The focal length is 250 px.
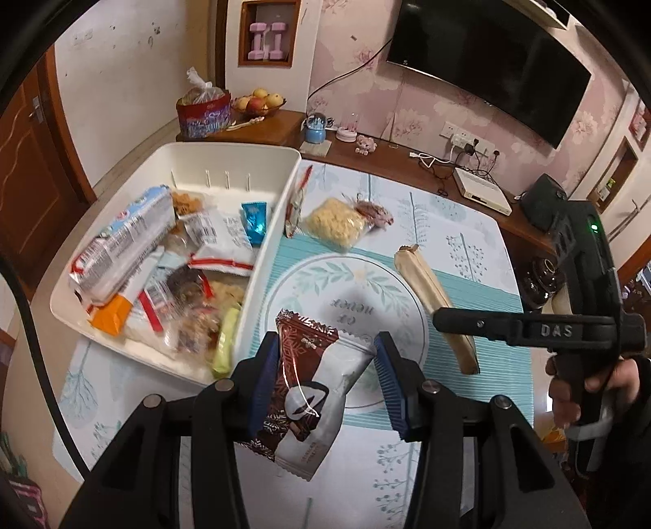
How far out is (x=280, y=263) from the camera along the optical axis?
32.1 centimetres

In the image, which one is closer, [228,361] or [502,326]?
[502,326]

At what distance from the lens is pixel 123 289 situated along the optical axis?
0.21m

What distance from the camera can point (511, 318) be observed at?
0.410 feet

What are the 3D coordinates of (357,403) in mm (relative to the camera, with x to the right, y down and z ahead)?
(35, 133, 237)

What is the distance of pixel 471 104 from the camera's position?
0.90m

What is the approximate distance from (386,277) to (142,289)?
0.31m

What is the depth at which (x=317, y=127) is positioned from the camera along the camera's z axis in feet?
3.35

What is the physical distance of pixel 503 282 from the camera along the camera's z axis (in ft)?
1.18

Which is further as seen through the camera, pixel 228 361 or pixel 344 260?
pixel 344 260

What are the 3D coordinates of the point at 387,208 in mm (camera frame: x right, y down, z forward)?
(111, -117, 413)

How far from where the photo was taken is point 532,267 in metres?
1.03

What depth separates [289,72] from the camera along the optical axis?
90.6 centimetres

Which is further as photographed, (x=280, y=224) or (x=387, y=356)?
(x=280, y=224)

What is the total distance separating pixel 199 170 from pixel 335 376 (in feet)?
1.30

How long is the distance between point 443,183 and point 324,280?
3.469 ft

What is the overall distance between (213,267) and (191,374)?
117 millimetres
